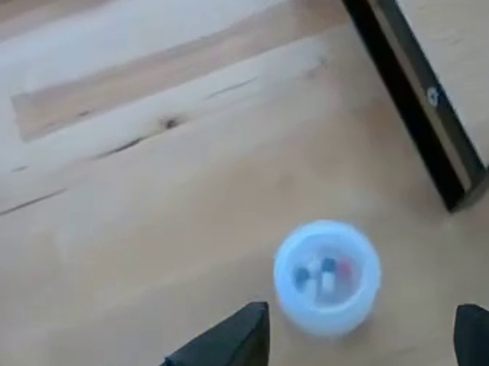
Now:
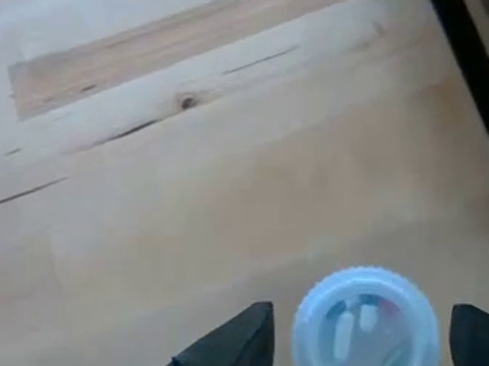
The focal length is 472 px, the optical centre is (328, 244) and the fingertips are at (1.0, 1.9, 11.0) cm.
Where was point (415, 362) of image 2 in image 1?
[365, 294]
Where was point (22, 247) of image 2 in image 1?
[29, 247]
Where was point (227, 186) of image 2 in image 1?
[206, 188]
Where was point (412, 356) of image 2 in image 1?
[363, 290]
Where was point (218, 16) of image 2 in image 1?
[193, 54]
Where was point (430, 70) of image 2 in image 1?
[364, 92]
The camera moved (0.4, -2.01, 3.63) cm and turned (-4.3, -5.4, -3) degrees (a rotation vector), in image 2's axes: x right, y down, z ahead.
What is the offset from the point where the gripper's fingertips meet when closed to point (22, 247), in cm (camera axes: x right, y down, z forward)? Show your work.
In image 1: (29, 247)
Lens distortion: small
Without the rotation = (29, 247) rotated by (4.3, 5.4, 3) degrees = (88, 199)
Shift in x = 88 - 22 = 66 px
Pixels from centre = 88 - 328 = -240 px
Depth = (focal length · move right - pixels from centre · move ahead) / shift = (472 · 0.4 - (-240) · 3.63) / 66 = (188.8 - (-871.2)) / 66 = 1060 / 66 = 16.1 cm
Right of the camera ≈ -10.6 cm
Down from the camera ≈ 0.1 cm
From the fingertips = (right, down, depth) - fingertips = (-10.6, 0.1, 16.1) - (1.0, 1.9, 11.0) = (-11.6, -1.8, 5.1) cm
If I closed now, would that point be between the fingertips? no
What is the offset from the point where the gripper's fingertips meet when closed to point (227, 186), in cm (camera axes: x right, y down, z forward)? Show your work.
In image 1: (206, 188)
Lens distortion: small
Without the rotation = (206, 188) rotated by (4.3, 5.4, 3) degrees = (255, 148)
Shift in y = 148 - 186 = -38 px
Pixels from centre = 148 - 244 = -96 px
Depth = (focal length · move down - pixels from centre · move ahead) / shift = (472 · (-2.01) - (-96) · 3.63) / (-38) = (-948.72 - (-348.48)) / (-38) = -600.24 / (-38) = 15.8 cm
Right of the camera = (x - centre x) · depth / focal length = (227 - 328) · 15.8 / 472 = -3.4 cm
Down from the camera = (y - centre y) · depth / focal length = (186 - 244) · 15.8 / 472 = -1.9 cm
From the fingertips = (right, down, depth) - fingertips = (-3.4, -1.9, 15.8) - (1.0, 1.9, 11.0) = (-4.4, -3.8, 4.8) cm
If I closed now, would that point be between the fingertips? no
